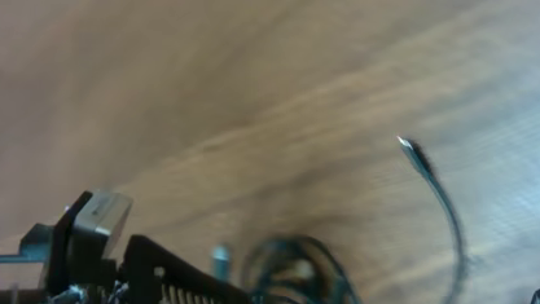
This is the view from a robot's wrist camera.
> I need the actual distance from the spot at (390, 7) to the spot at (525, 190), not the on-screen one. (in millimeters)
178 mm
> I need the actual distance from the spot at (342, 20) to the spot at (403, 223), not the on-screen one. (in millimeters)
184 mm
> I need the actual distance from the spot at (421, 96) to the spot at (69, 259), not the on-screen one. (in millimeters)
249 mm
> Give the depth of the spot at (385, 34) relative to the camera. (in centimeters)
33.4 cm
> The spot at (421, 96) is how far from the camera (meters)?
0.307 m
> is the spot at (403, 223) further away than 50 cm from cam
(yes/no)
No
